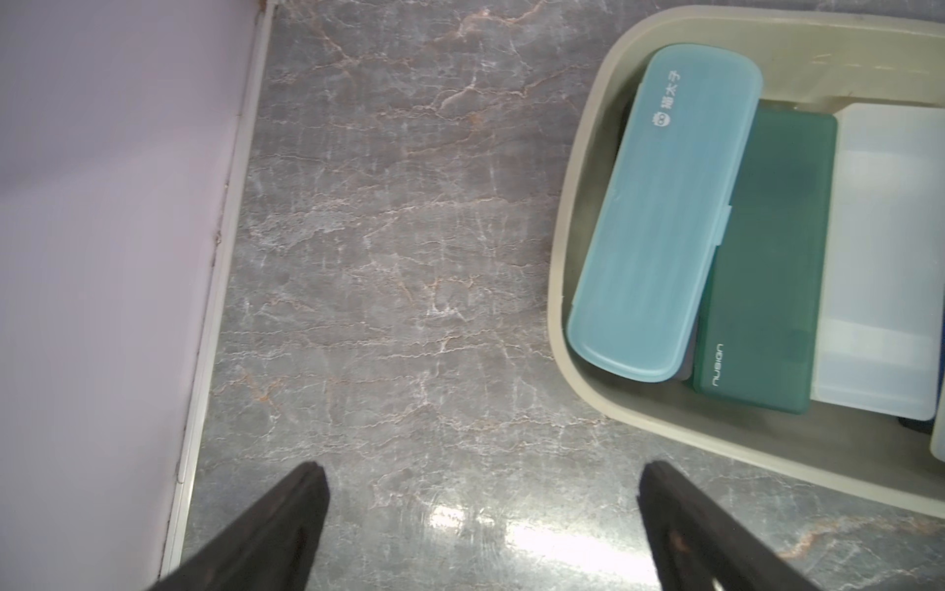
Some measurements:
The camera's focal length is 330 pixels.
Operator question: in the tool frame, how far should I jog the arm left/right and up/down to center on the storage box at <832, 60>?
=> It's 24cm right and 12cm up in the gripper's frame.
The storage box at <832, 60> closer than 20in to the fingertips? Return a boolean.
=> true
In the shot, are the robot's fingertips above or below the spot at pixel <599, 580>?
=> In the shot, the robot's fingertips are above the spot at pixel <599, 580>.
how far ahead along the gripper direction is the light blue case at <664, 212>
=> 16cm ahead.
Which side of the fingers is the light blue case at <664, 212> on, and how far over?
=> About 13cm right.
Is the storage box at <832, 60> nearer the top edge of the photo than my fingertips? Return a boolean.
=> True.
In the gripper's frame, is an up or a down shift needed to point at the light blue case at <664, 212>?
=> Shift up.
